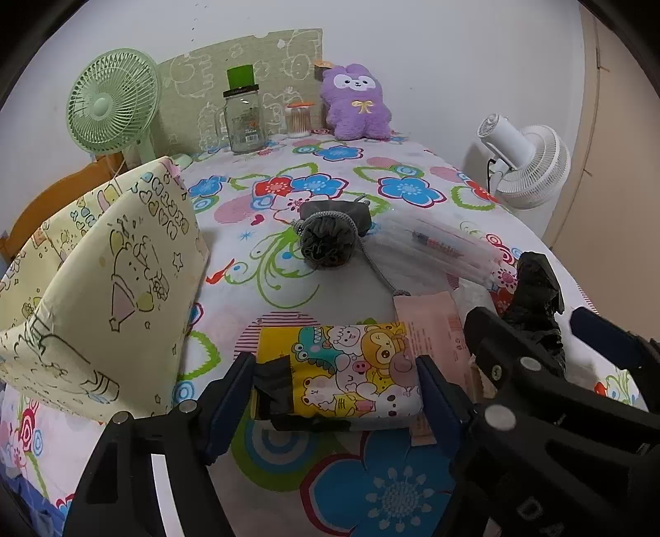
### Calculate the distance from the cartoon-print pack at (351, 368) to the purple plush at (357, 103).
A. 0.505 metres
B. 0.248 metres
A

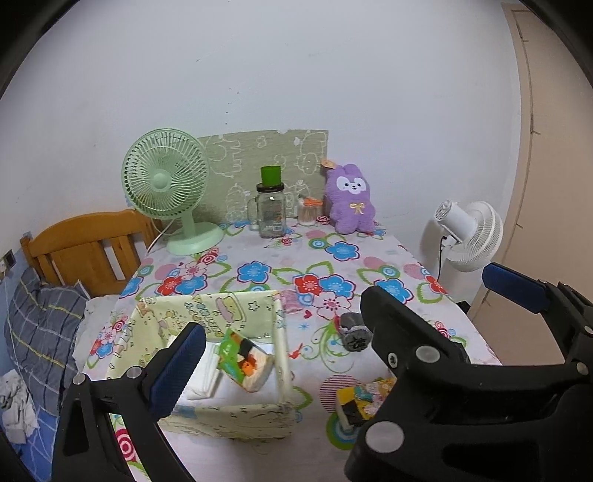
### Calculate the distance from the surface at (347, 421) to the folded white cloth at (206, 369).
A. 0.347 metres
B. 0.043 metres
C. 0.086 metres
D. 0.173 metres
D

